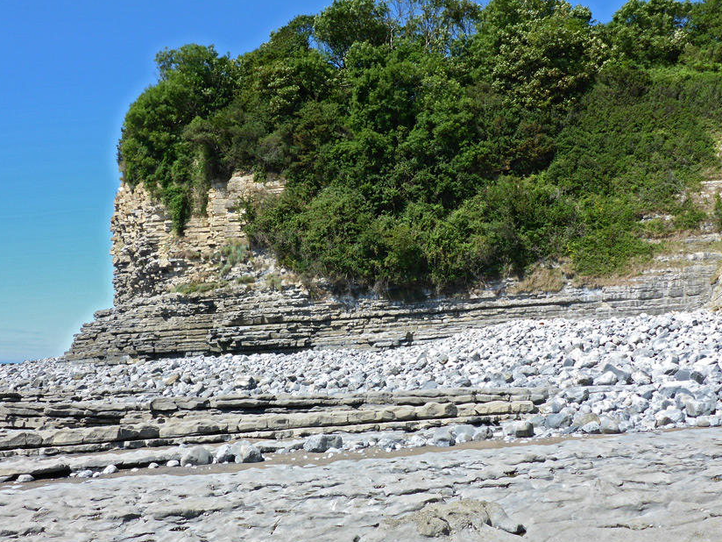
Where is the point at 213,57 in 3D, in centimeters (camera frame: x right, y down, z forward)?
(-630, -912, 2459)

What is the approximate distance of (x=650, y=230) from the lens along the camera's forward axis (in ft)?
52.8

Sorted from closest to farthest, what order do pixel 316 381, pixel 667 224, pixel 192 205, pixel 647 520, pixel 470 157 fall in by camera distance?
pixel 647 520, pixel 316 381, pixel 667 224, pixel 470 157, pixel 192 205

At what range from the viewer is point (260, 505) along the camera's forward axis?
13.0 feet

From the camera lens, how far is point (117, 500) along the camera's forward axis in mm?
4354

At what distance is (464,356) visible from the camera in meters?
11.3

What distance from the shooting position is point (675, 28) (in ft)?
75.2

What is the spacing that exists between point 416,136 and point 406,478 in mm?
16345

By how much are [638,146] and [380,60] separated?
33.0 ft

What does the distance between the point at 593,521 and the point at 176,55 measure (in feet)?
84.9

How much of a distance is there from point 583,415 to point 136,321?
1853cm

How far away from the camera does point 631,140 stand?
58.0 ft

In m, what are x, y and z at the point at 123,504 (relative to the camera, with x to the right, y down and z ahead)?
(-1.77, 1.75, 4.21)

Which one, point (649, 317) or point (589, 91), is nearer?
point (649, 317)

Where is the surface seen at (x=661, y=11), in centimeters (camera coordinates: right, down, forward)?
(1294, -1112, 2396)

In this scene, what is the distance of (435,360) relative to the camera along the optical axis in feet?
37.9

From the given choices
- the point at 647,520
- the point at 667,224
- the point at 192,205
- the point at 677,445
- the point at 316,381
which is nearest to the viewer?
the point at 647,520

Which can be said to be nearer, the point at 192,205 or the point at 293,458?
the point at 293,458

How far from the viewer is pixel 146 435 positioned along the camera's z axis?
7224 millimetres

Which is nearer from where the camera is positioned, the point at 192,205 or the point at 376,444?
the point at 376,444

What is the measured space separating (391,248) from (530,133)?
20.7ft

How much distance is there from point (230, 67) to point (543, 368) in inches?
827

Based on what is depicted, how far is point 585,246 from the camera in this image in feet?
54.0
